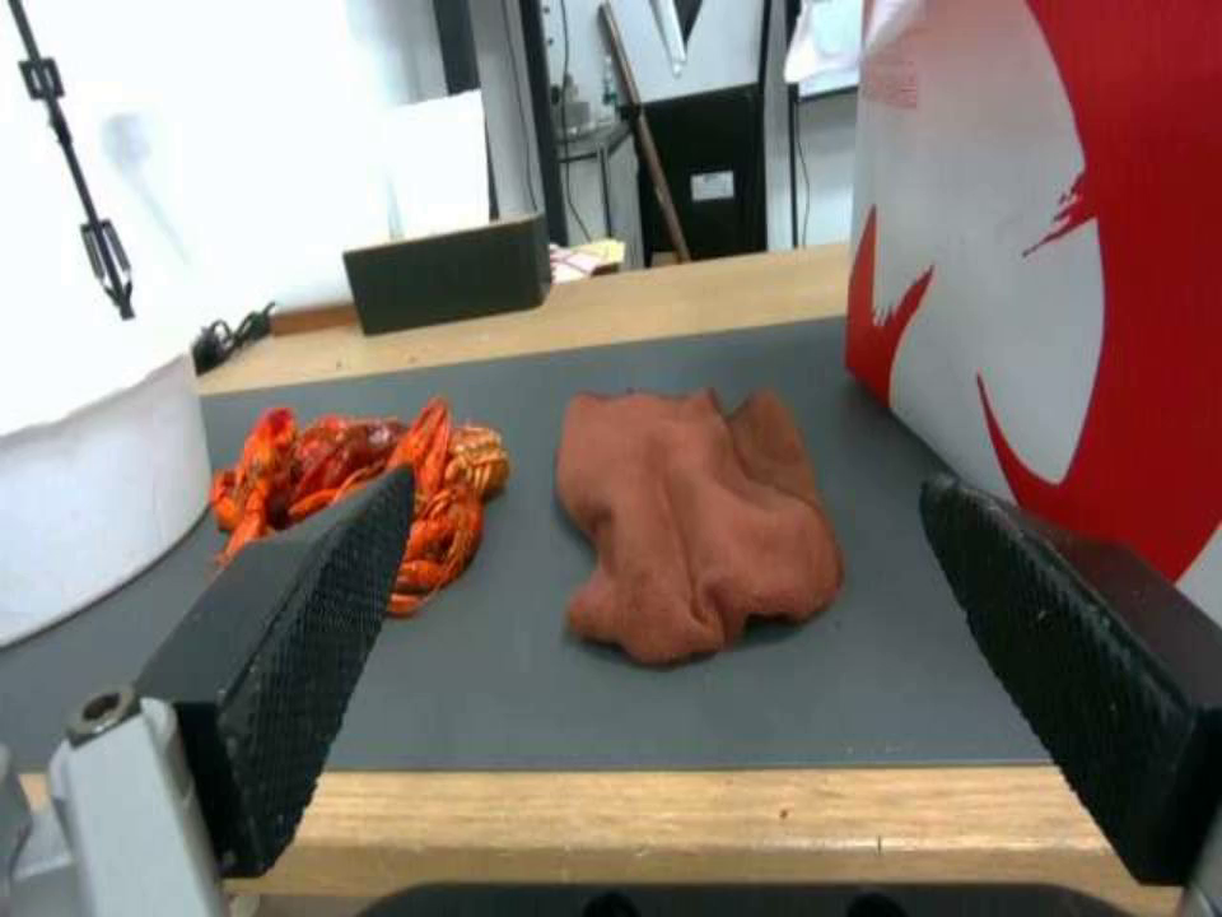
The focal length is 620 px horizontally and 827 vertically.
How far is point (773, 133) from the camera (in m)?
2.525
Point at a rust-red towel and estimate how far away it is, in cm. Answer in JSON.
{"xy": [693, 515], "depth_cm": 28.9}
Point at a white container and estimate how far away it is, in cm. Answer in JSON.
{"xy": [91, 470], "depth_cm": 35.6}
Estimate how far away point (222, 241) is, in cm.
86.6
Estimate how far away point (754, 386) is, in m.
0.473
